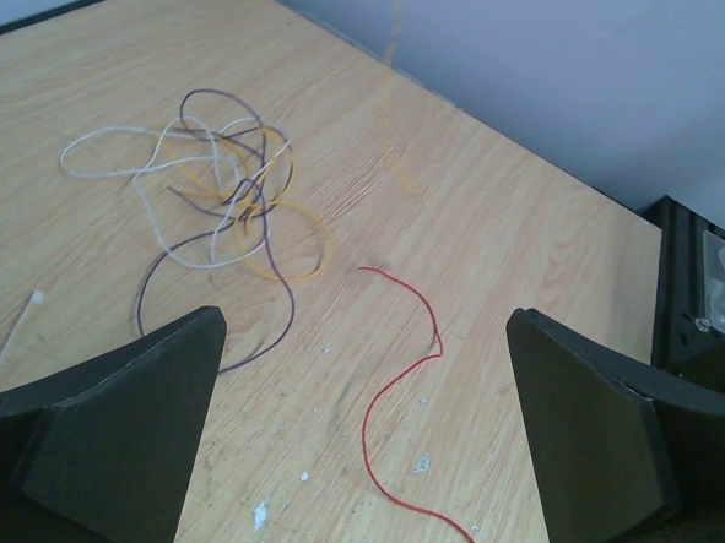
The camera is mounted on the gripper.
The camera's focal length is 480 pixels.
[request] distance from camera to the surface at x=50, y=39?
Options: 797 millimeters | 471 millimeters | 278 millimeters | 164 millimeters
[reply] 471 millimeters
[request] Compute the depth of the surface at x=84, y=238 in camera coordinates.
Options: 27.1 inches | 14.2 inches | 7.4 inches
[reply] 14.2 inches
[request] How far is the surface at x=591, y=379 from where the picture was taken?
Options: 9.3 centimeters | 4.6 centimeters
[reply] 9.3 centimeters
